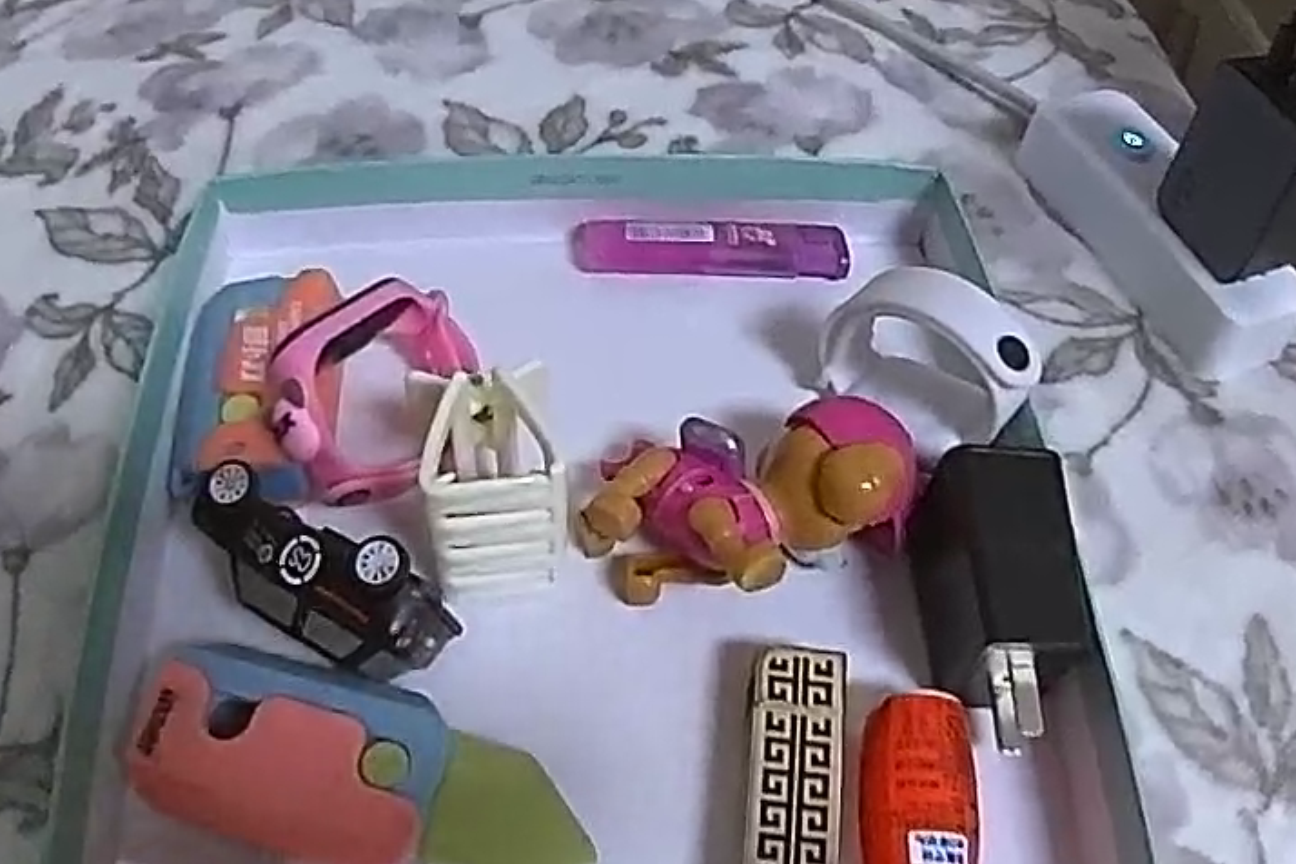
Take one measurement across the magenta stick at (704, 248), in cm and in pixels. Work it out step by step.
Actual span ≈ 8.6 cm
Opposite edges: (570, 245), (851, 252)
Span in the image = √((851 - 570)² + (252 - 245)²) = 281 px
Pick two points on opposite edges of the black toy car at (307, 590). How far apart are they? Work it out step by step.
Actual span ≈ 2.6 cm
Opposite edges: (282, 633), (343, 531)
Span in the image = √((343 - 282)² + (633 - 531)²) = 119 px
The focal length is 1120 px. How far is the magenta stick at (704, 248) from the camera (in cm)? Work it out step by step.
Distance = focal length × actual span / span in the image = 1120 × 8.6 / 281 = 34.3 cm
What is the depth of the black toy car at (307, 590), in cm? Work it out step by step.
Distance = focal length × actual span / span in the image = 1120 × 2.6 / 119 = 24.5 cm
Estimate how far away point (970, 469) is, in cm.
24.5
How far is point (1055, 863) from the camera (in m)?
0.238
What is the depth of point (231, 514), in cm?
24.9
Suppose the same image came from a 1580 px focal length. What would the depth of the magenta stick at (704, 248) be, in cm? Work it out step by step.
Distance = focal length × actual span / span in the image = 1580 × 8.6 / 281 = 48.4 cm
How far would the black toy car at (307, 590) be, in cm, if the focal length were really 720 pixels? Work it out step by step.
Distance = focal length × actual span / span in the image = 720 × 2.6 / 119 = 15.7 cm
